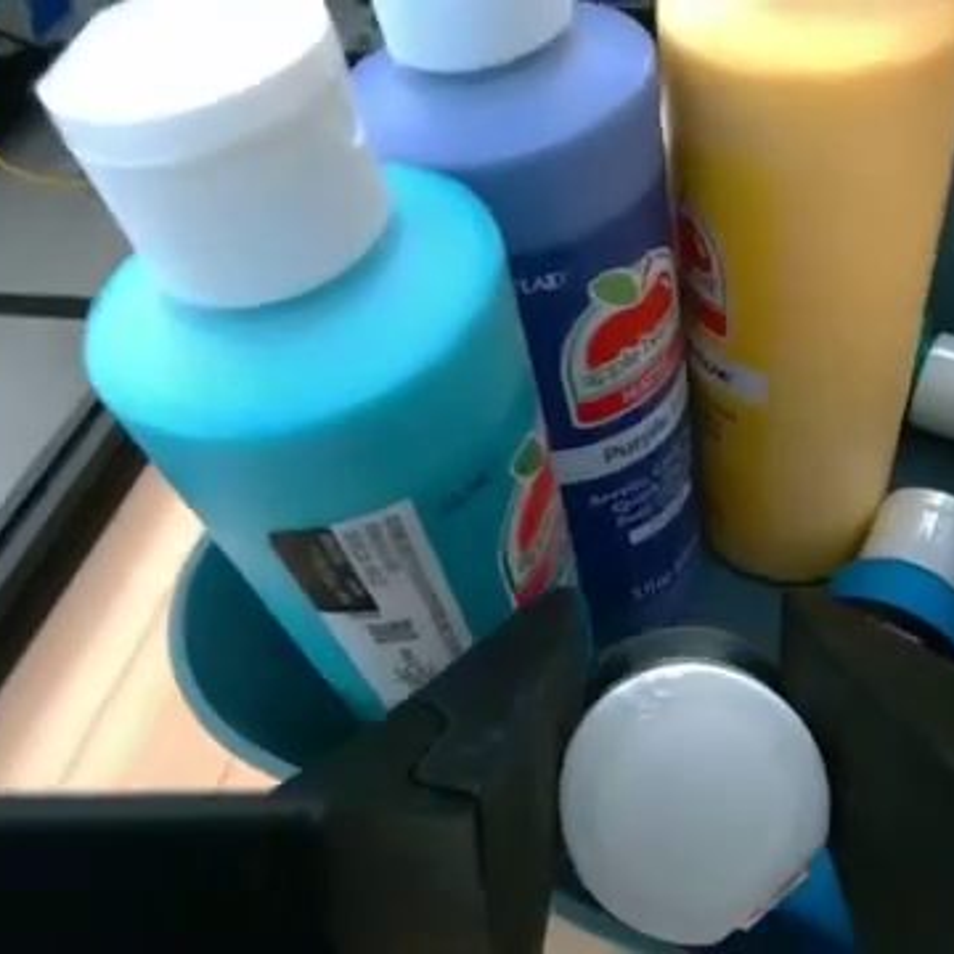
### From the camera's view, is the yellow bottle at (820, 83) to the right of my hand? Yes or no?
yes

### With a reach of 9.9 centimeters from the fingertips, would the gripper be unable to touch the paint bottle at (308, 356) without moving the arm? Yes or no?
no

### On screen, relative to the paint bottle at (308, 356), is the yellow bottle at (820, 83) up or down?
up

